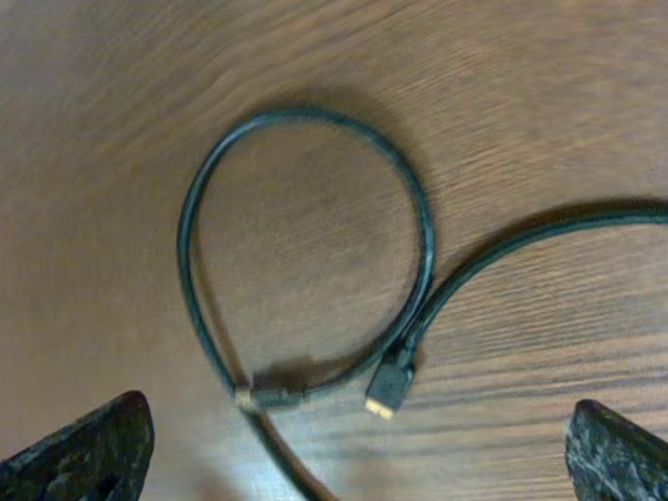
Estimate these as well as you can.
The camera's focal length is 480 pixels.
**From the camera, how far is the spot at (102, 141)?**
251 mm

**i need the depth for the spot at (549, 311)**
168 mm

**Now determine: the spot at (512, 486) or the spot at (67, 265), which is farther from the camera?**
the spot at (67, 265)

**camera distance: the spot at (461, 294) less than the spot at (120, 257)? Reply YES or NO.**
YES

